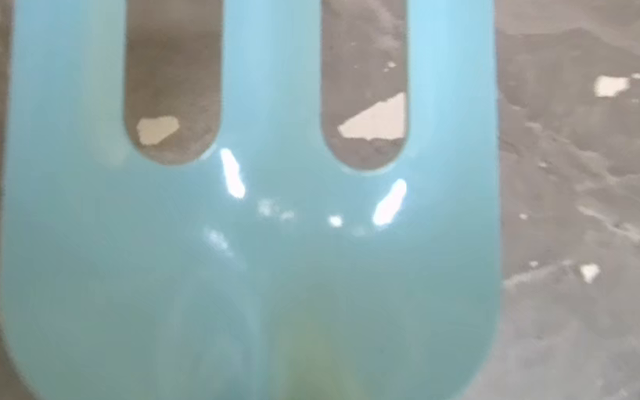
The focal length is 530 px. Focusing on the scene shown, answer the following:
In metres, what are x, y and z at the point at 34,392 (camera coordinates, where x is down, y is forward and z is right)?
(0.041, 0.120, -0.067)

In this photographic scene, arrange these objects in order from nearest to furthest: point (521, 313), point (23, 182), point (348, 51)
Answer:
1. point (23, 182)
2. point (348, 51)
3. point (521, 313)

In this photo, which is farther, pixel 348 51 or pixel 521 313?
pixel 521 313

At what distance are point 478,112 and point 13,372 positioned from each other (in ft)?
0.45

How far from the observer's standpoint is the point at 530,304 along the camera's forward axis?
0.548ft

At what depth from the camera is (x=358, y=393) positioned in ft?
0.48

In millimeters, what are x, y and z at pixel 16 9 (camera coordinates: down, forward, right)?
(-42, 112, -72)

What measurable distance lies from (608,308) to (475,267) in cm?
4.9

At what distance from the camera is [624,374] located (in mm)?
180

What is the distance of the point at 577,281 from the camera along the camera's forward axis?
17.3 centimetres

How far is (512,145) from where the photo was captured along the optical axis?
162 millimetres

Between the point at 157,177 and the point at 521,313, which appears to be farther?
the point at 521,313

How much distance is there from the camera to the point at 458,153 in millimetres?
155

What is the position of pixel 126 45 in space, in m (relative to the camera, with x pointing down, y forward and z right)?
(-0.036, 0.121, -0.048)

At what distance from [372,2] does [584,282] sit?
10.2 cm

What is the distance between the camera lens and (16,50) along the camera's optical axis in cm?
11.3

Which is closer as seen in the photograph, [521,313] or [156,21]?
[156,21]

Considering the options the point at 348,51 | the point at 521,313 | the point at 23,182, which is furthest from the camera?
the point at 521,313

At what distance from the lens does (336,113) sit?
0.14 m

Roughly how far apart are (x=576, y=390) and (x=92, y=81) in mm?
161

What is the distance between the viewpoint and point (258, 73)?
5.23 inches

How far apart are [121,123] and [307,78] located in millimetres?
49
